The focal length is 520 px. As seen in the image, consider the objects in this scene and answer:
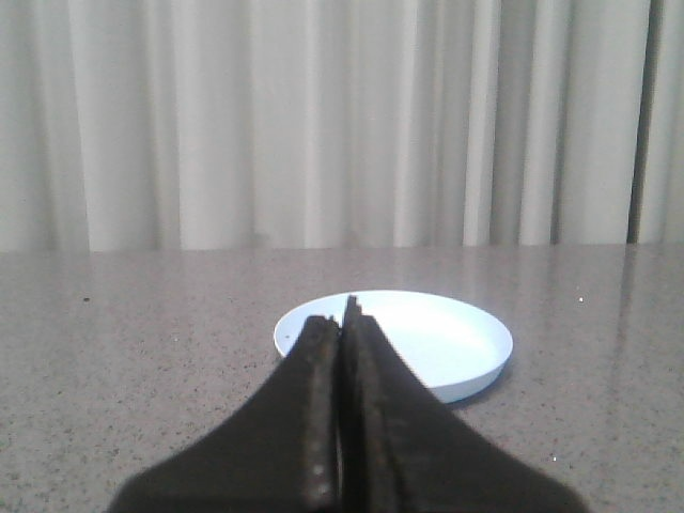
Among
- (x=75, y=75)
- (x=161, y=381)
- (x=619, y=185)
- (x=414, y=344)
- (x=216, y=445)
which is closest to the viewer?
(x=216, y=445)

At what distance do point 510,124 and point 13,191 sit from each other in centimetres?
71.4

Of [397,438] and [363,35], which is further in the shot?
[363,35]

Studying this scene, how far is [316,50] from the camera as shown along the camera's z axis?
2.339 feet

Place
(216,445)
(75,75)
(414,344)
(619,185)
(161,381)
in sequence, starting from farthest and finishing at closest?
(619,185) > (75,75) > (414,344) > (161,381) > (216,445)

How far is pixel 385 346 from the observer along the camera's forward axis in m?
0.104

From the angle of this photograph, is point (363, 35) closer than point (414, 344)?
No

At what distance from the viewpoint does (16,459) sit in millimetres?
294

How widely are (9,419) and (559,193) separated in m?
0.737

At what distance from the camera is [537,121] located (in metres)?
0.753

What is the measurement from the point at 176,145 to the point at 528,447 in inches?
24.07

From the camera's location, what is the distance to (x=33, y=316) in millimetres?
512

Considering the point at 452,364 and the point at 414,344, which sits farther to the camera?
the point at 414,344

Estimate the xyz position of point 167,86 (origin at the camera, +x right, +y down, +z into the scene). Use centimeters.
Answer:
(-24.3, -20.3, 73.0)

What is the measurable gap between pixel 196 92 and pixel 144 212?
191 mm

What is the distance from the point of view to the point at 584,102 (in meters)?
0.767

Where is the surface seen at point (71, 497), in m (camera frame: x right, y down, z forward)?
(-0.136, 0.132, 0.264)

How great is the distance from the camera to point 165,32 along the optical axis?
0.715 meters

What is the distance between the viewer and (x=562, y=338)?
45.0 centimetres

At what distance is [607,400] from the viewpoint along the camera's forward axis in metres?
0.350

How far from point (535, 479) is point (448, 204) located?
736 mm

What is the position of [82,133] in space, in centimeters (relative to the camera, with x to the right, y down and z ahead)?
(-35.3, -13.5, 71.7)

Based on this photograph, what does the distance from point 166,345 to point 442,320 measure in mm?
241
